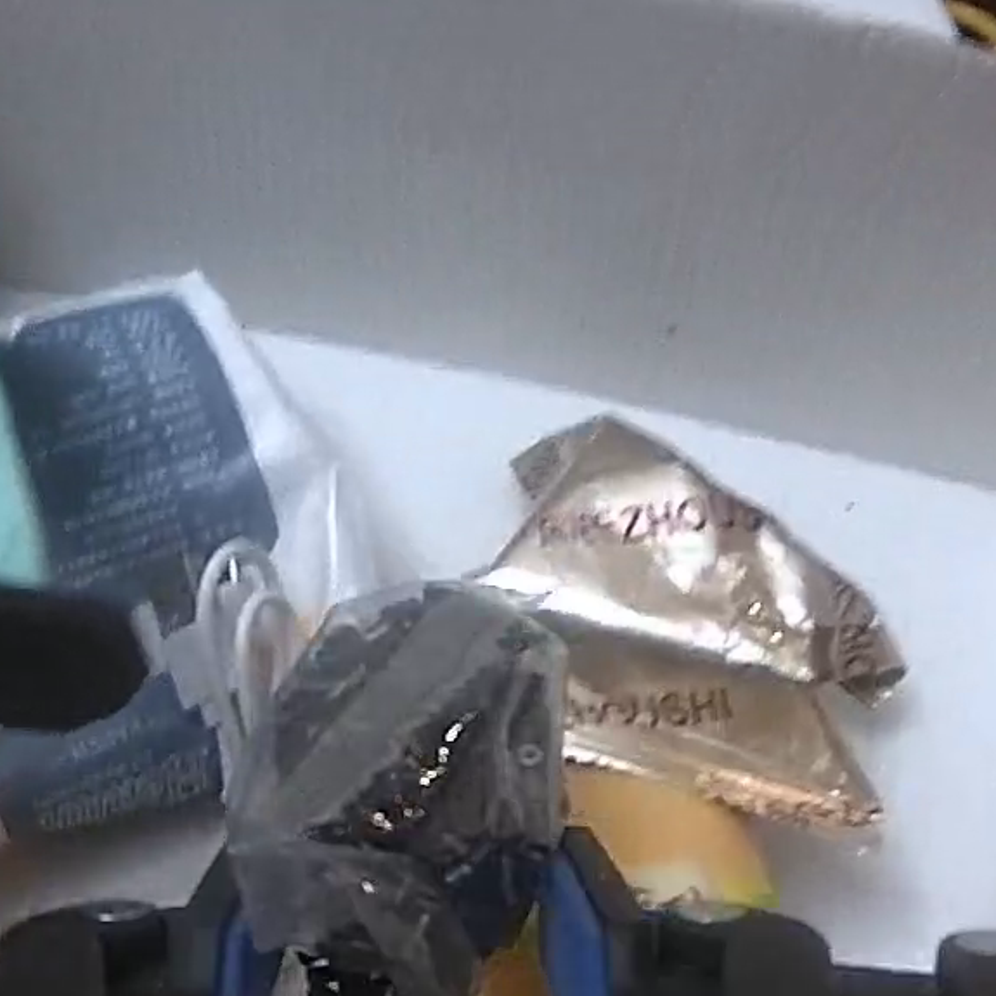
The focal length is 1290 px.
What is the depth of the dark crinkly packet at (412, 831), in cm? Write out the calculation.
True size ≈ 3.3 cm
Endpoints: (246, 763), (540, 883)
Size in pixels = √((540 - 246)² + (883 - 763)²) = 318 px
Distance = focal length × true size / size in pixels = 1290 × 3.3 / 318 = 13.4 cm
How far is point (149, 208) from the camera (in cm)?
28.4
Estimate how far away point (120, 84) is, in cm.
25.7
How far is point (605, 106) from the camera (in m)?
0.230
